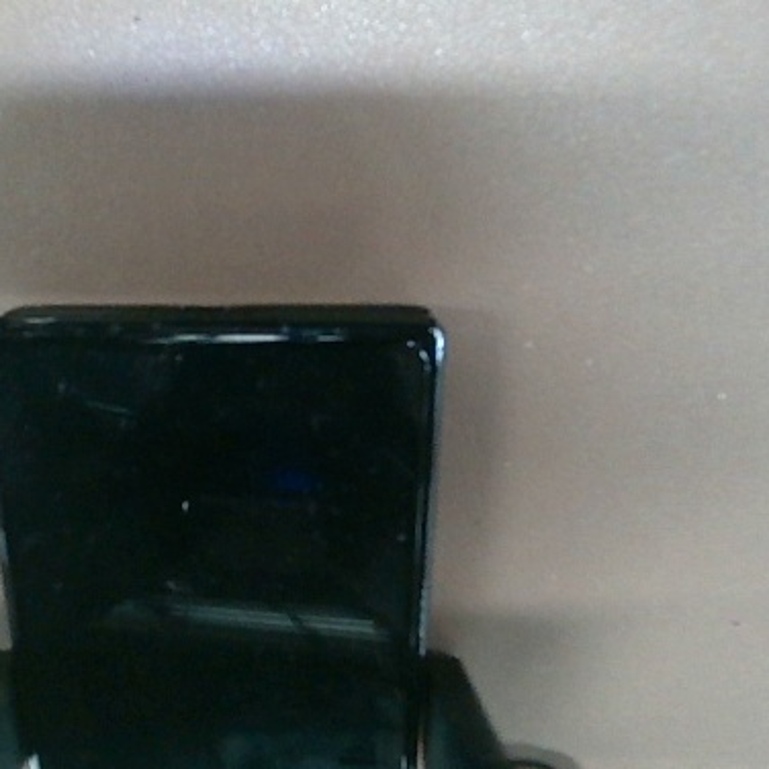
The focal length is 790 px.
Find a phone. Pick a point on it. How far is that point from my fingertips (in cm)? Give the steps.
Where the fingertips would meet: at (231, 684), depth ≈ 16.4 cm
Phone: at (211, 473), depth ≈ 11.8 cm
Forward = object depth - fingertip depth = 11.8 - 16.4 = -4.6 cm
Right of the fingertips ≈ 0.0 cm
Down from the fingertips ≈ -4.8 cm
Total distance = √(forward² + right² + down²) = √((-4.6)² + 0.0² + (-4.8)²) = 6.6 cm
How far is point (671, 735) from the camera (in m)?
0.148
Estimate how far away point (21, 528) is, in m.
0.123
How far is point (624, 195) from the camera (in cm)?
11.5
